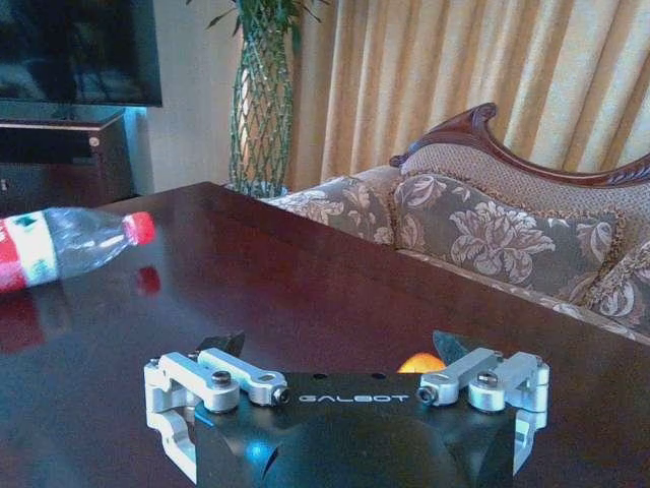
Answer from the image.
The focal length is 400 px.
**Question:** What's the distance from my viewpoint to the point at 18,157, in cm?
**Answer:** 181.8

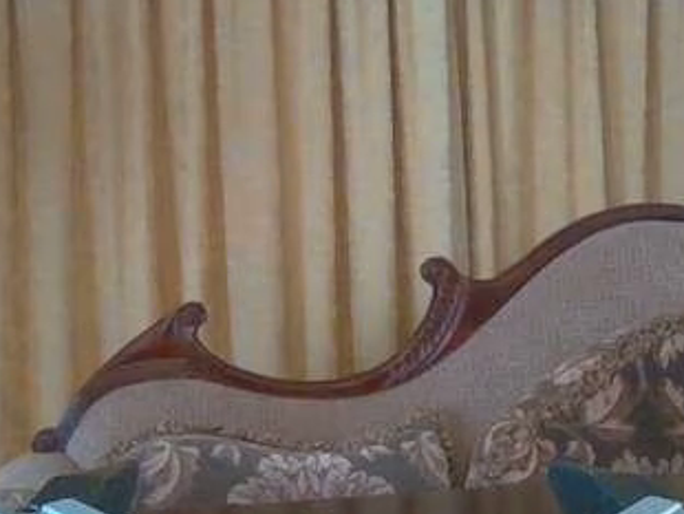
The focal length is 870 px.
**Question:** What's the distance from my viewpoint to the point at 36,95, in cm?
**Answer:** 229.8

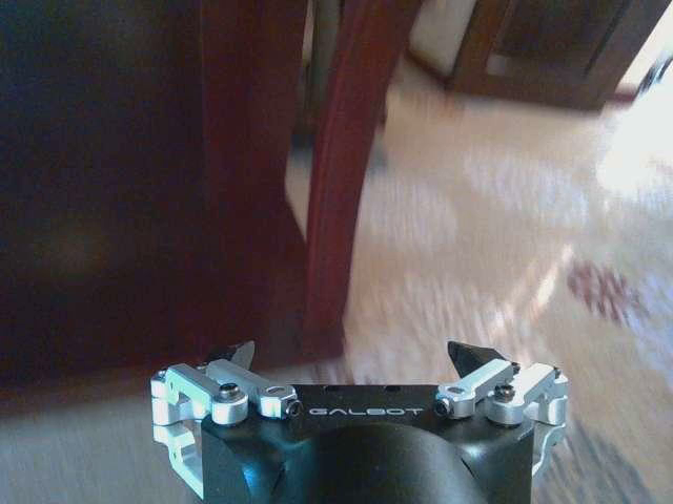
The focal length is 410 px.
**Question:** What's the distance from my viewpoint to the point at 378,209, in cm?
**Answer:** 115.2

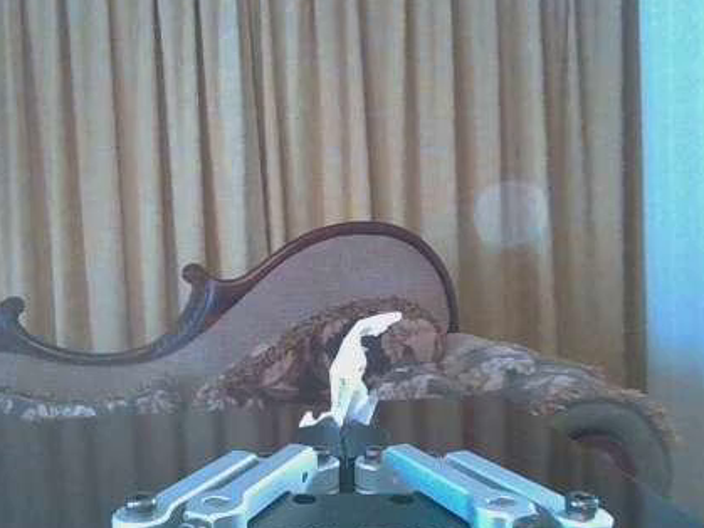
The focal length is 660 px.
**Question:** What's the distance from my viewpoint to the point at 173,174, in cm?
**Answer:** 245.7

